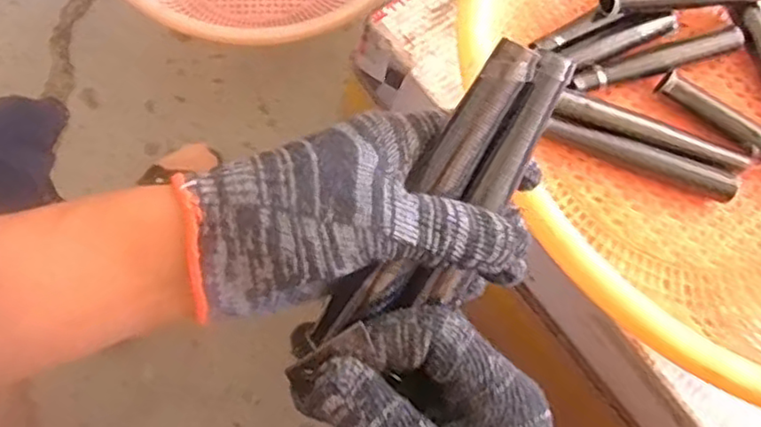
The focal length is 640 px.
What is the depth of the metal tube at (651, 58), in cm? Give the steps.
Endpoints: (571, 87), (744, 34)
Real size ≈ 14.4 cm
Apparent size = √((744 − 571)² + (87 − 34)²) = 181 px
Distance = focal length × real size / apparent size = 640 × 14.4 / 181 = 50.9 cm
